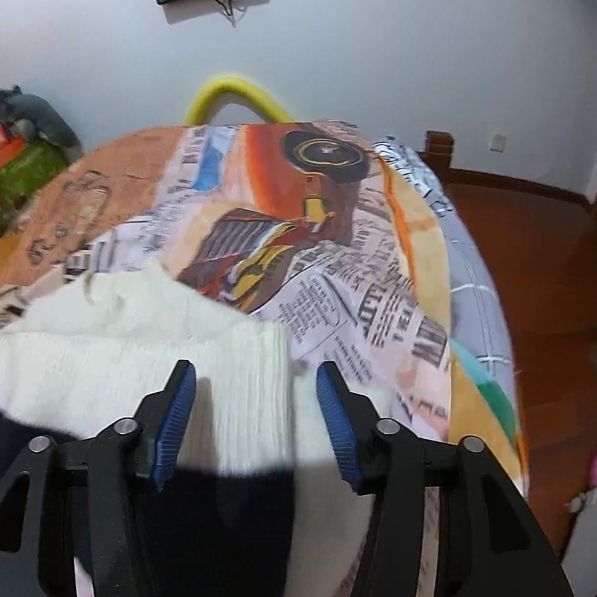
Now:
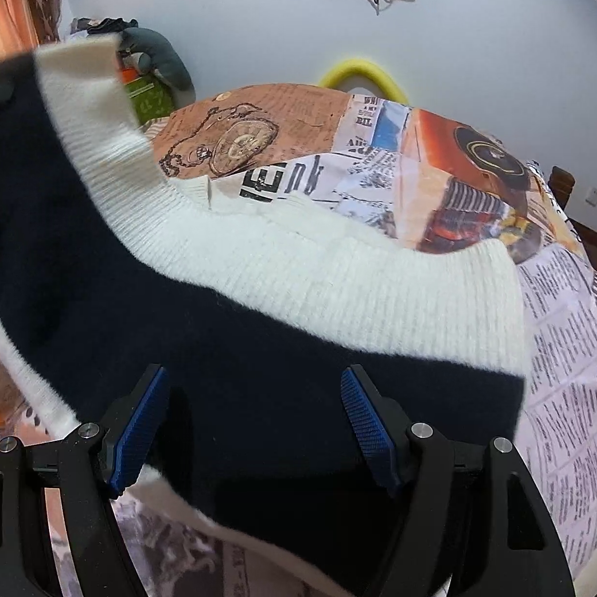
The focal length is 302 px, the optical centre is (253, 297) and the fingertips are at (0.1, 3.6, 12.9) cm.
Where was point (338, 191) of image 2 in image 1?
[126, 263]
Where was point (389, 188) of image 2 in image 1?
[165, 248]
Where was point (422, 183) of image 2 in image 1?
[187, 234]
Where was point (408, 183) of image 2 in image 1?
[180, 238]
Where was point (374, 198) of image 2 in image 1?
[150, 265]
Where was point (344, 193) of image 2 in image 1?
[130, 264]
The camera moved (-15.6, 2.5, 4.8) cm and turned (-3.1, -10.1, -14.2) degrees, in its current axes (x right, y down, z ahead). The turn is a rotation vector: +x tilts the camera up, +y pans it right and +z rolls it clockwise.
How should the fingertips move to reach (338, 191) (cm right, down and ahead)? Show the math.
In image 1: (126, 263)
Lens distortion: too large to triangulate
Estimated depth: about 28.5 cm
Right of the camera: about 8.6 cm
Down from the camera: about -10.8 cm
Offset = (right, down, depth) - fingertips = (8.6, -10.8, 28.5) - (0.1, 3.6, 12.9) = (8.5, -14.4, 15.6) cm
Would closing now pinch that exact spot? no
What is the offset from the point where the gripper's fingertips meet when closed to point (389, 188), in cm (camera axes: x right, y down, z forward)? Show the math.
In image 1: (165, 248)
Lens distortion: too large to triangulate
Estimated depth: about 25.7 cm
Right of the camera: about 13.2 cm
Down from the camera: about -10.6 cm
Offset = (right, down, depth) - fingertips = (13.2, -10.6, 25.7) - (0.1, 3.6, 12.9) = (13.1, -14.2, 12.8) cm
Would closing now pinch that exact spot? no
